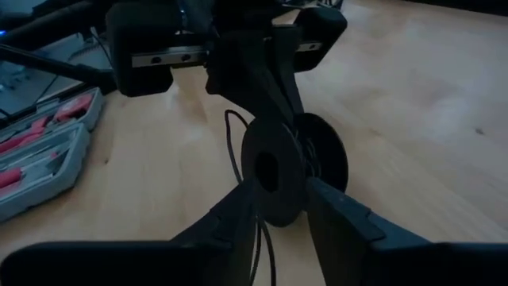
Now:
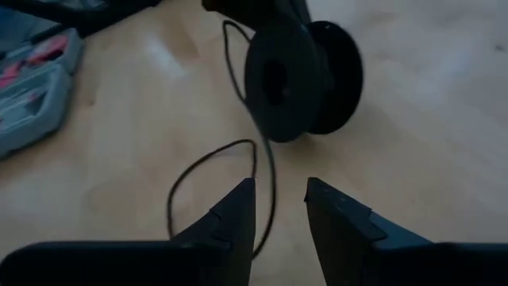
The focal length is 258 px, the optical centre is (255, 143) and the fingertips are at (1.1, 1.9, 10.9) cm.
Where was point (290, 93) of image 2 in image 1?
[281, 181]
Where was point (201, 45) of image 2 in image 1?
[209, 112]
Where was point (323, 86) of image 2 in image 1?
[310, 173]
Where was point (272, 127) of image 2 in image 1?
[268, 211]
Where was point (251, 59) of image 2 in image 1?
[245, 150]
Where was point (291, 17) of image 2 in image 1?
[282, 109]
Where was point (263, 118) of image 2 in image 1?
[257, 205]
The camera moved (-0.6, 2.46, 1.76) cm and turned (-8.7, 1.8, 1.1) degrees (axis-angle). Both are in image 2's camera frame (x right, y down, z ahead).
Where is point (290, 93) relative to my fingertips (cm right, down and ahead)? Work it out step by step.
In image 1: (281, 181)
Lens distortion: small
With the camera's turn undone = (281, 181) rotated by (8.7, -1.8, -1.1) degrees = (273, 141)
Shift in y = 141 - 93 = 48 px
Pixels from centre = 141 - 143 = -2 px
Depth = (focal length * move down - pixels from centre * move ahead) / shift = (258 * 2.46 - (-2) * 1.76) / 48 = (634.68 - (-3.52)) / 48 = 638.2 / 48 = 13.3 cm
Right of the camera = (x - centre x) * depth / focal length = (290 - 255) * 13.3 / 258 = 1.8 cm
Down from the camera = (y - centre y) * depth / focal length = (93 - 143) * 13.3 / 258 = -2.6 cm
From the fingertips = (right, down, depth) - fingertips = (1.8, -2.6, 13.3) - (1.1, 1.9, 10.9) = (0.7, -4.5, 2.4) cm
Between the fingers? no
